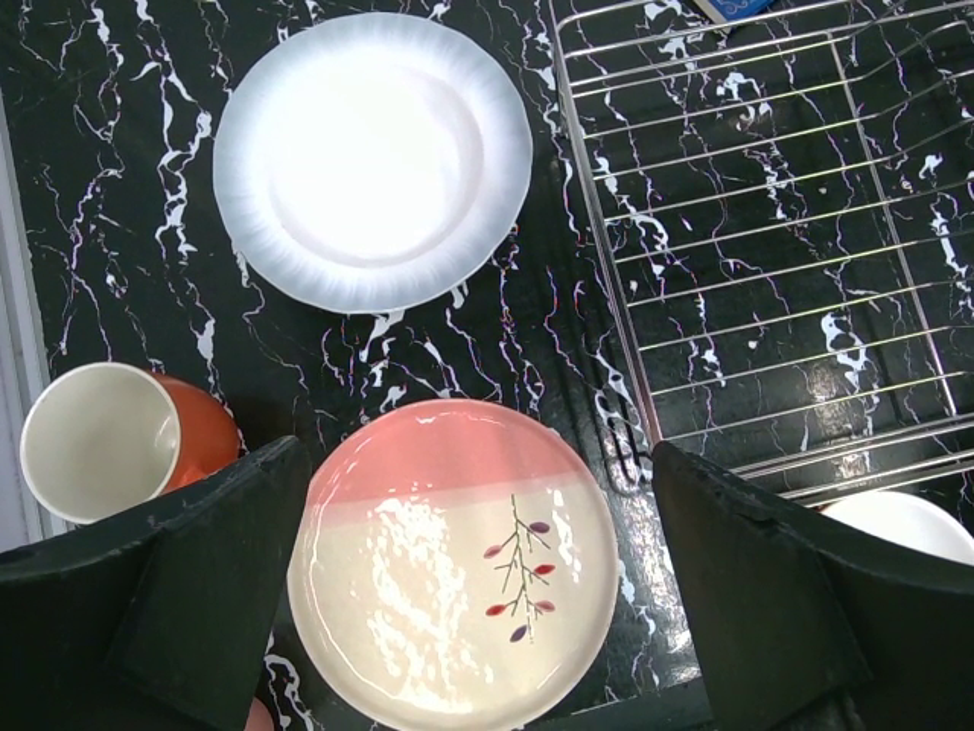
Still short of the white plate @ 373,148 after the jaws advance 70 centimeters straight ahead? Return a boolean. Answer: False
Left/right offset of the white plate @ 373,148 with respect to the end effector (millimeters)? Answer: 81 millimeters left.
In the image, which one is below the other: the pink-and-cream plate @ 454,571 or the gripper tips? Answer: The pink-and-cream plate @ 454,571.
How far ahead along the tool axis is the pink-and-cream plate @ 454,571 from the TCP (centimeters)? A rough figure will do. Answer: About 7 centimeters.
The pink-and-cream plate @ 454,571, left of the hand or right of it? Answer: Left.
